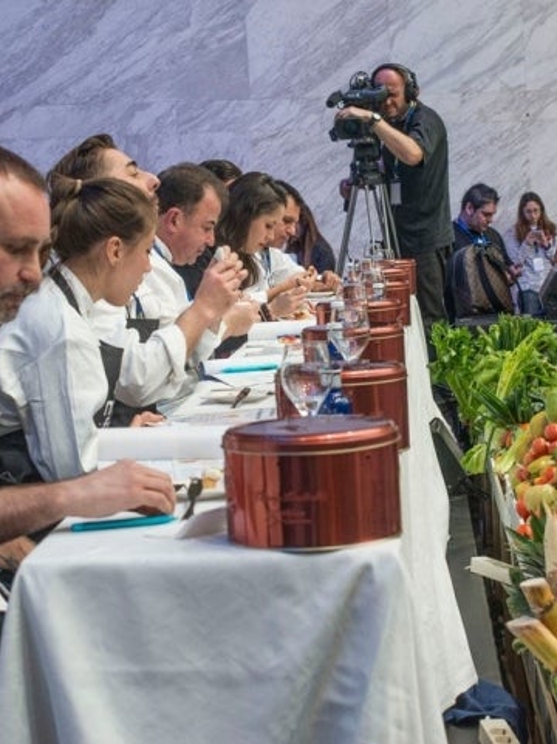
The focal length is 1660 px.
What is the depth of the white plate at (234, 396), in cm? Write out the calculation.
Endpoints: (203, 399), (274, 393)
Physical size ≈ 16.3 cm
Size in the image = √((274 - 203)² + (399 - 393)²) = 71 px
Depth = focal length × physical size / size in the image = 1660 × 16.3 / 71 = 381.1 cm
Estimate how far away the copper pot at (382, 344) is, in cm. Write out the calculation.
Endpoints: (359, 355), (405, 355)
Physical size ≈ 9.1 cm
Size in the image = 405 - 359 = 46 px
Depth = focal length × physical size / size in the image = 1660 × 9.1 / 46 = 328.4 cm
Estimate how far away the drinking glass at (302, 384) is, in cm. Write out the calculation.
Endpoints: (301, 348), (301, 416)
Physical size ≈ 10.1 cm
Size in the image = 416 - 348 = 68 px
Depth = focal length × physical size / size in the image = 1660 × 10.1 / 68 = 246.6 cm
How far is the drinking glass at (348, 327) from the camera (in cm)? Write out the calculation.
Endpoints: (349, 281), (348, 362)
Physical size ≈ 15.3 cm
Size in the image = √((349 - 348)² + (362 - 281)²) = 81 px
Depth = focal length × physical size / size in the image = 1660 × 15.3 / 81 = 313.6 cm
